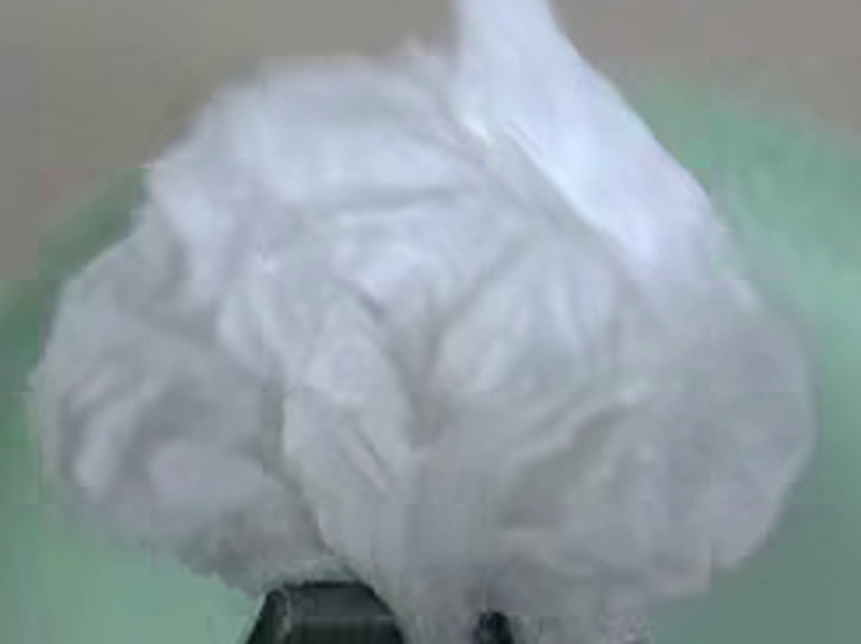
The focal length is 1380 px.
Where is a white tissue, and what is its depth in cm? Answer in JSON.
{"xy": [428, 341], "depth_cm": 9.0}
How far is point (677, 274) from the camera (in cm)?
9.4
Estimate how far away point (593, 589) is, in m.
0.082
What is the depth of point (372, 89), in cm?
10.3
